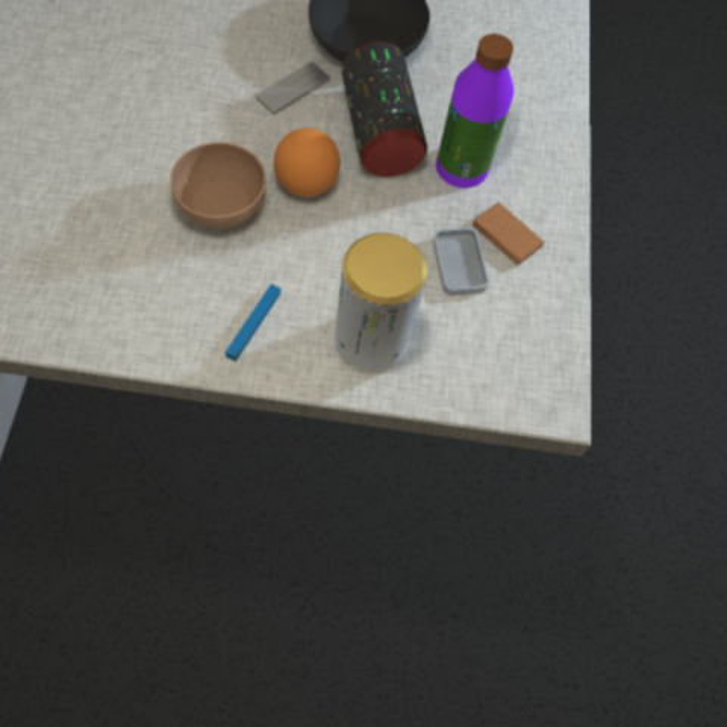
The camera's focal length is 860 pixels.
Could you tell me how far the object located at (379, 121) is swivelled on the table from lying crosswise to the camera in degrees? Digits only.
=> 80
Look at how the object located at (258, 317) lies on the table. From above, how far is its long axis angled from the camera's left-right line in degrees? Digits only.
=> 63
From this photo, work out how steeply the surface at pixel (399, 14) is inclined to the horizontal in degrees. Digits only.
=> 43
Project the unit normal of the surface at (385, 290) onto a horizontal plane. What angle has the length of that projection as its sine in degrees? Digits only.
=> 2
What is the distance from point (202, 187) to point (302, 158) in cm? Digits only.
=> 10.9
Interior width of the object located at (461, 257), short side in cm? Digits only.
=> 3.8
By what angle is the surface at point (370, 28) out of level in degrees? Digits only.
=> 0
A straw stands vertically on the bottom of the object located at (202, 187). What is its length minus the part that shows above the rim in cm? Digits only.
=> 3.5
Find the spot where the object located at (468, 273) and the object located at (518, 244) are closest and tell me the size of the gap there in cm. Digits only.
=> 0.8
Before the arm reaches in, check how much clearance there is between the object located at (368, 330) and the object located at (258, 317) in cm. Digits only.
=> 6.1
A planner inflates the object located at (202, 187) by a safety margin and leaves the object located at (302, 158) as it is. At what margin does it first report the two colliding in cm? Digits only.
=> 1.1
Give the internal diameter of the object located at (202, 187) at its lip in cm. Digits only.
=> 8.4
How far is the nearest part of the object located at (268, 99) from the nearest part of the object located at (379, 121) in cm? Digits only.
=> 2.4
